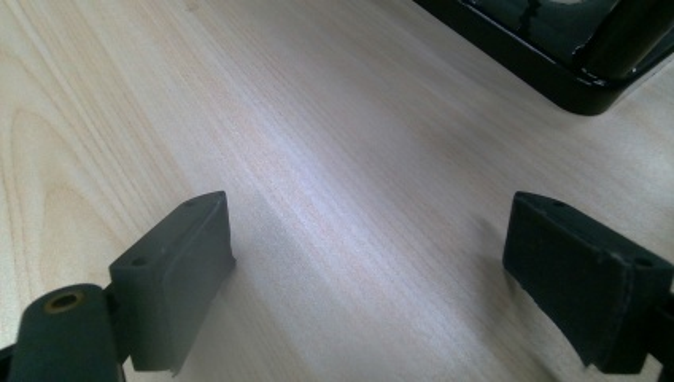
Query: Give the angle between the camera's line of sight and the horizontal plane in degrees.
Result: 62
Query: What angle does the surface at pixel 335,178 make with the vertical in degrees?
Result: 90
